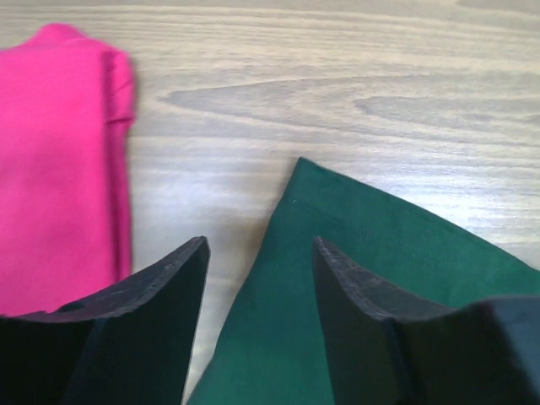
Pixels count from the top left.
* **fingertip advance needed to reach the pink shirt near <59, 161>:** 0.053 m
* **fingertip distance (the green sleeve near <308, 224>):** 0.066 m
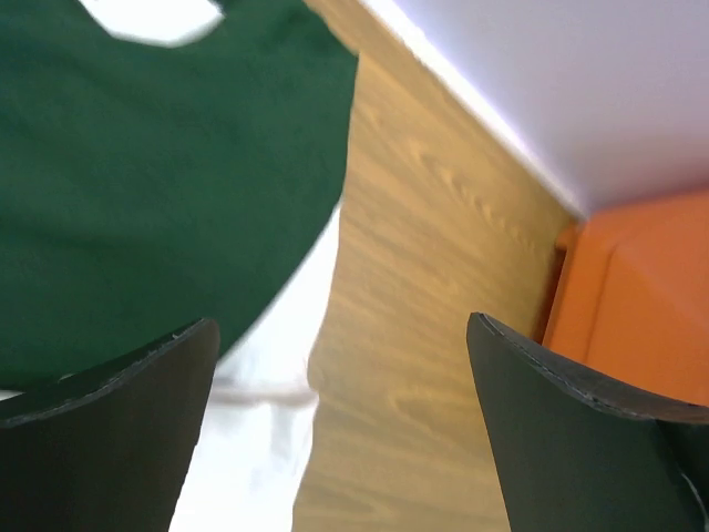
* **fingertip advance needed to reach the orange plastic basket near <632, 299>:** 0.110 m
